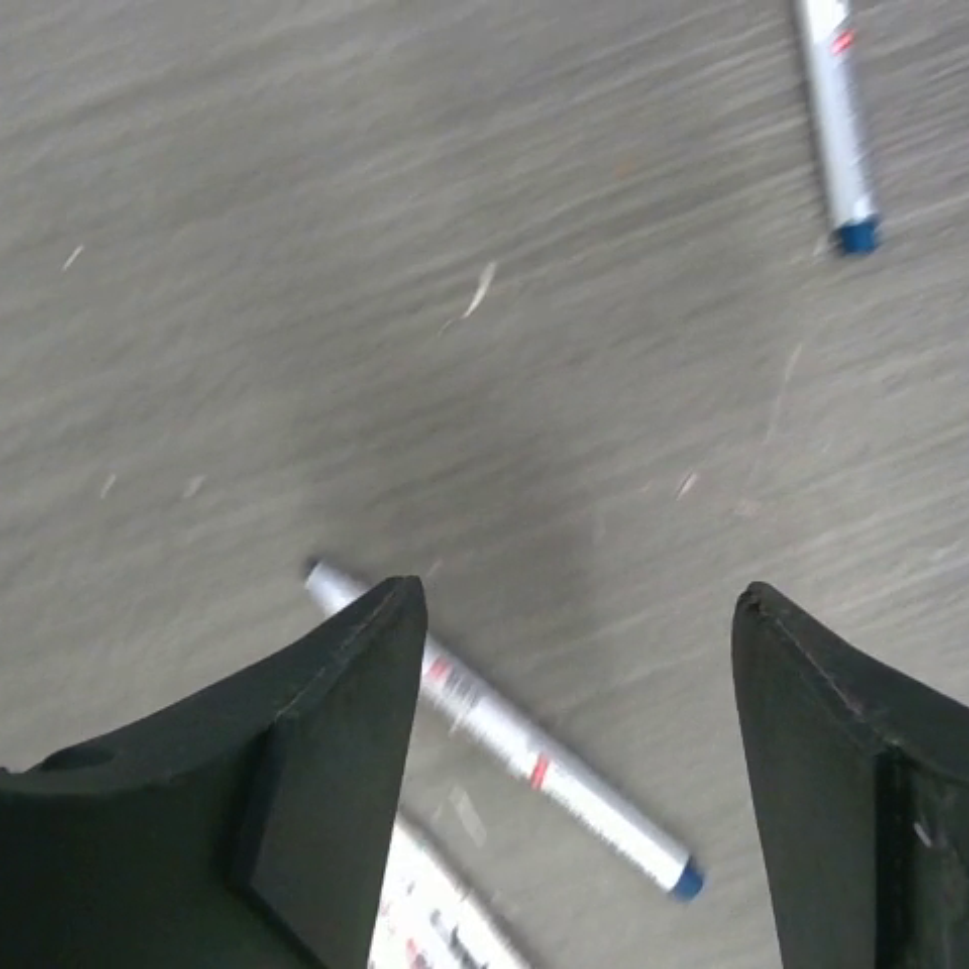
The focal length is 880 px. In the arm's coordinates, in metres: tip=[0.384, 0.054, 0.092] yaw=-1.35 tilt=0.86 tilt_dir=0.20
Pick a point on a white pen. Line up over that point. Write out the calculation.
White pen: pixel (483, 715)
Spot straight below the gripper: (568, 561)
Error right in the image ≈ -0.021 m
Error up in the image ≈ -0.038 m
Image right, in the arm's axes = (cos(yaw), sin(yaw)) = (cos(-1.35), sin(-1.35)) = (0.219, -0.976)
Image up, in the arm's axes = (-sin(yaw), cos(yaw)) = (0.976, 0.219)
Move = error right * image right + error up * image up = -0.021 * (0.219, -0.976) + (-0.038) * (0.976, 0.219) = (-0.042, 0.012) m
Target = tip + move = (0.384, 0.054) + (-0.042, 0.012) = (0.342, 0.066) m
Distance to move = sqrt((-0.042)^2 + 0.012^2) = 0.044 m
Lined up already (within 0.02 m)? 0.044 >= 0.02, so no
